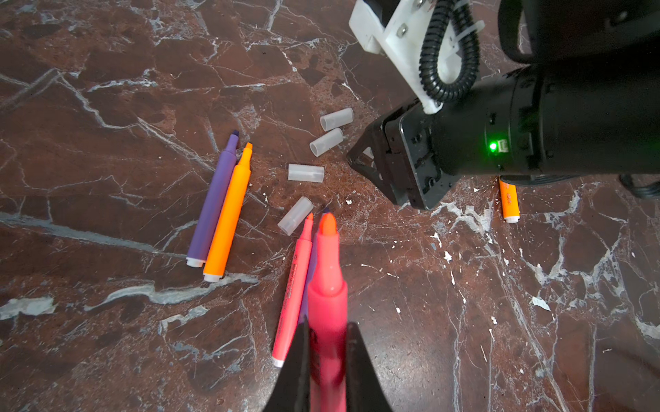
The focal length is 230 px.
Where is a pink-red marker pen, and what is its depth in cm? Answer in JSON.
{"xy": [328, 289], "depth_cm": 7.0}
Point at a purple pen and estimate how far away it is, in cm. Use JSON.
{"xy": [200, 245], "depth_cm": 19.2}
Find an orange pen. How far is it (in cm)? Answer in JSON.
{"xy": [223, 238], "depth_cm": 19.9}
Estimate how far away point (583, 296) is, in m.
0.295
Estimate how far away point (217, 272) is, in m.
0.191
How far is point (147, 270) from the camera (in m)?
0.191
